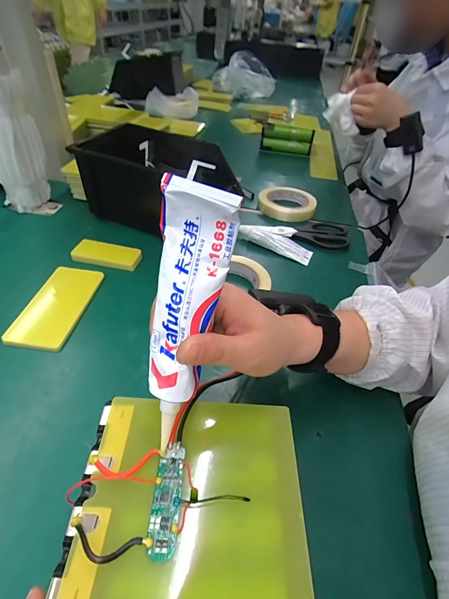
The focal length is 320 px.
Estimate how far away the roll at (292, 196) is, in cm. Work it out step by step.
Endpoints: (258, 198), (316, 209)
Physical size ≈ 11.9 cm
Size in the image = √((316 − 258)² + (209 − 198)²) = 59 px
Distance = focal length × physical size ÷ size in the image = 320 × 11.9 ÷ 59 = 64.5 cm
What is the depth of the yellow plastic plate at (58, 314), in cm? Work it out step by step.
Endpoints: (90, 270), (26, 348)
Physical size ≈ 13.1 cm
Size in the image = √((90 − 26)² + (348 − 270)²) = 101 px
Distance = focal length × physical size ÷ size in the image = 320 × 13.1 ÷ 101 = 41.5 cm
